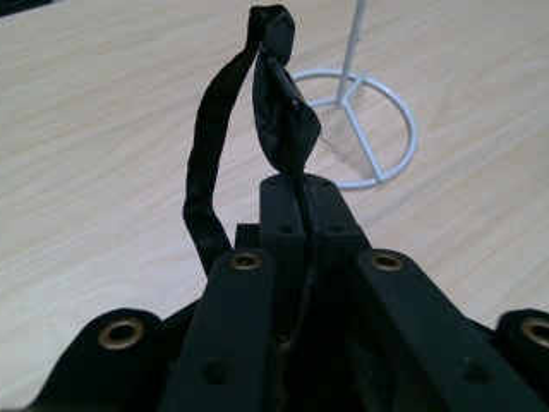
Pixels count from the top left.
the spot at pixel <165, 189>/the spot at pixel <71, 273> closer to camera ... spot at pixel <71, 273>
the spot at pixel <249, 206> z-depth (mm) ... 281
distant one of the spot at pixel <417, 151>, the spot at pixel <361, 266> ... spot at pixel <417, 151>
